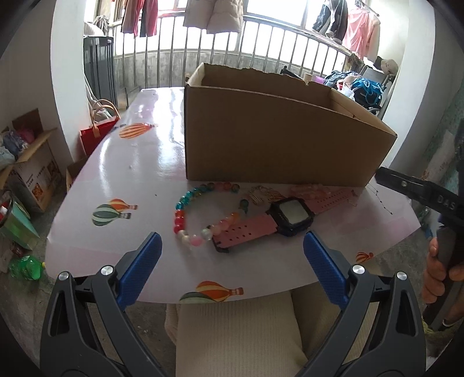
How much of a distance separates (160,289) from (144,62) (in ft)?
7.12

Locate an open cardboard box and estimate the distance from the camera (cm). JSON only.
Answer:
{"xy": [278, 145], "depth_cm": 18.6}

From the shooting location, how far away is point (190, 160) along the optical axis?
193 millimetres

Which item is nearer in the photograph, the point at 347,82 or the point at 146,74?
the point at 347,82

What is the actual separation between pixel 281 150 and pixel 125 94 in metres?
1.90

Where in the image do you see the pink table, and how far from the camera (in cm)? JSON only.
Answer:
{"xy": [139, 174], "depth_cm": 20.6}

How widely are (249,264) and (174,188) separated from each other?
0.388ft

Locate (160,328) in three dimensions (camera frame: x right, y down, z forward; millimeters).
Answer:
(-225, 447, 386)

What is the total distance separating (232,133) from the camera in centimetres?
17.2

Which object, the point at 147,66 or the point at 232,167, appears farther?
the point at 147,66

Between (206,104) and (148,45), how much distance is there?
2.04 meters

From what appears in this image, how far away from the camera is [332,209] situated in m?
0.21

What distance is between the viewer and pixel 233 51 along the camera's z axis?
1.51 m

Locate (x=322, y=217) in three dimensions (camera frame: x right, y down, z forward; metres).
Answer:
(0.109, 0.040, 0.196)

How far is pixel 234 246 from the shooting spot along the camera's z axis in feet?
0.51

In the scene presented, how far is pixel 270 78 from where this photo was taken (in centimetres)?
31.9

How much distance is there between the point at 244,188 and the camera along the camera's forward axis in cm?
21.4

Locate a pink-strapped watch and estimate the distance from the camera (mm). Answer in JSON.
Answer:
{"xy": [290, 216], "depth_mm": 179}

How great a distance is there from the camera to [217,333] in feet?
0.39

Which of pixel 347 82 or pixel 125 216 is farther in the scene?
pixel 347 82
